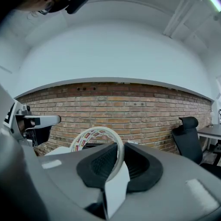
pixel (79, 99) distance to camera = 73 centimeters
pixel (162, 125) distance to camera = 64 centimeters
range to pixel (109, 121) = 69 centimeters
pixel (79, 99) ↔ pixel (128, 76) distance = 58 centimeters
